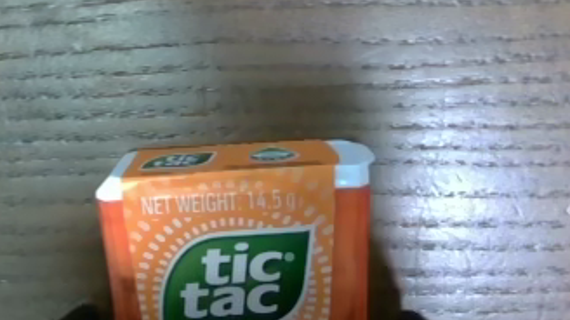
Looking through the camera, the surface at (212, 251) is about 8.0 cm away.
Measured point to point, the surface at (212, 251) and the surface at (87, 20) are 4.0 cm apart.
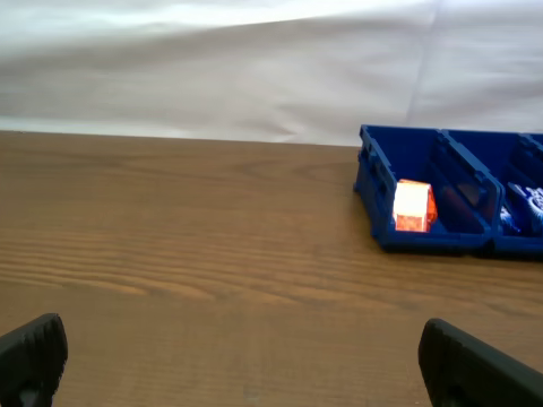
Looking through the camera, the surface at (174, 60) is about 54.9 cm away.
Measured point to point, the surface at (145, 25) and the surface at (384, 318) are 50.0 cm apart.
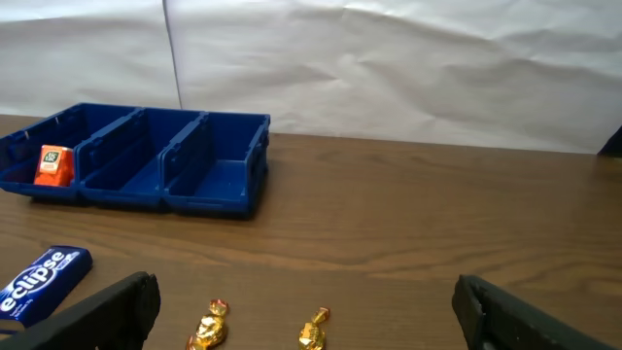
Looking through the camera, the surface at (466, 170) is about 52.4 cm away.
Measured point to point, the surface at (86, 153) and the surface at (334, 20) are 39.9 cm apart.
